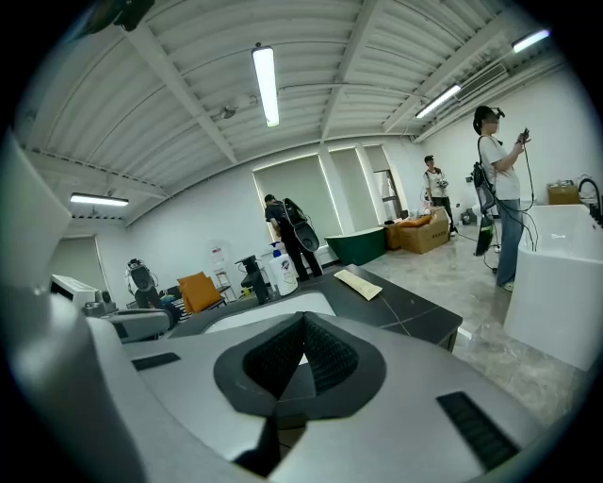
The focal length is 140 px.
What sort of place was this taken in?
A white-walled indoor workroom
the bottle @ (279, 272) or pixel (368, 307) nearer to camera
pixel (368, 307)
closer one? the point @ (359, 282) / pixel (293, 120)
the point @ (359, 282)
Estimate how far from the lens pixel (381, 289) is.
13.2 in
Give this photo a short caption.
Gripper view of people in a workroom
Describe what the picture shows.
A wide-angle view past a grey and black gripper shows a dark table with a white pump bottle and a pale tube-like item, with several people standing around a bright room with cardboard boxes and a green tub.
